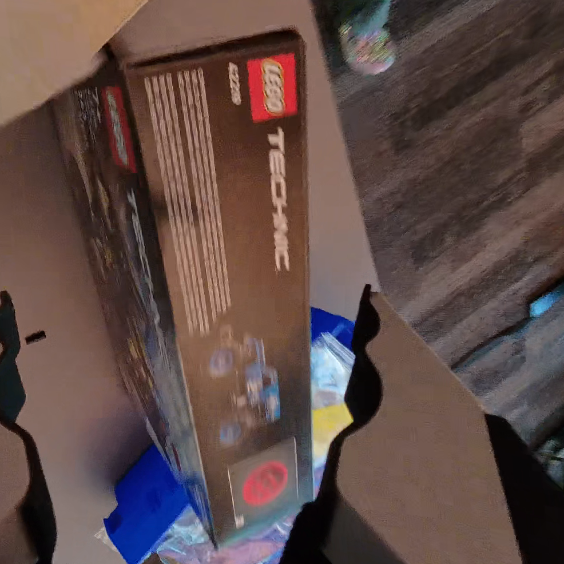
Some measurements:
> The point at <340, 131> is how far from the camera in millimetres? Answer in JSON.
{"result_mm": 447}
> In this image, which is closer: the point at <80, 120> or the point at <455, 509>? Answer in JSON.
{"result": "point at <455, 509>"}
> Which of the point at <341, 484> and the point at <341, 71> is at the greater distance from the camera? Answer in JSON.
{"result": "point at <341, 71>"}
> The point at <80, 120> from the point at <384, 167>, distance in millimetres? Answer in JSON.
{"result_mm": 1337}
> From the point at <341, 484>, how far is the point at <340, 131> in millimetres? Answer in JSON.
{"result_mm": 410}
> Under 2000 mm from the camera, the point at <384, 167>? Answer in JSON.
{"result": true}
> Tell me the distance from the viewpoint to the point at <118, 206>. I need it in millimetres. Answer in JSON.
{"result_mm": 210}
